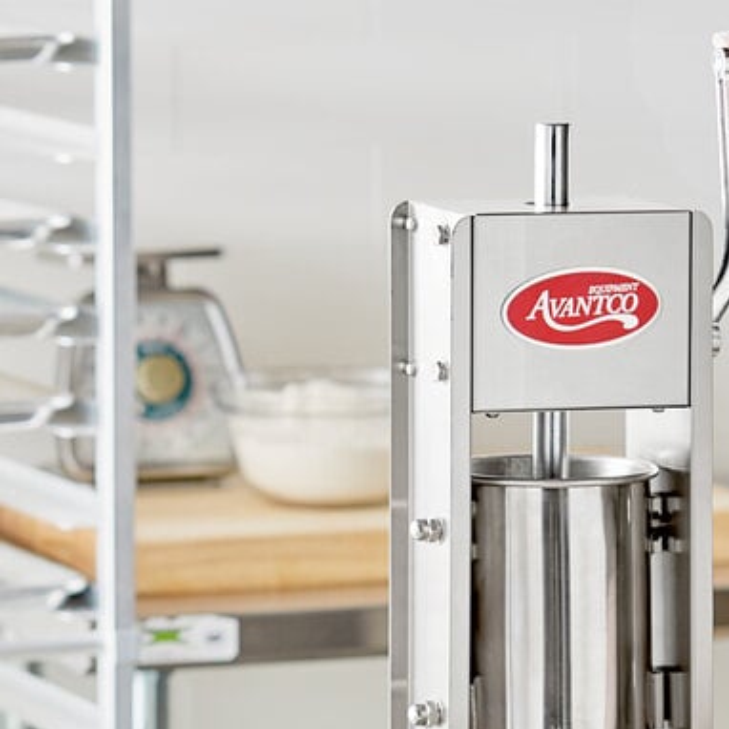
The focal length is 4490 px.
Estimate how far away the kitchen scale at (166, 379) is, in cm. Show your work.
Opposite edges: (147, 252), (147, 480)
Physical size ≈ 26.6 cm
Size in pixels = 480 - 252 = 228 px
Depth = focal length * physical size / size in pixels = 4490 * 26.6 / 228 = 523.8 cm
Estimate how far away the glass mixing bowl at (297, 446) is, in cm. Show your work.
Opposite edges: (229, 435), (390, 435)
Physical size ≈ 18.6 cm
Size in pixels = 390 - 229 = 161 px
Depth = focal length * physical size / size in pixels = 4490 * 18.6 / 161 = 518.7 cm
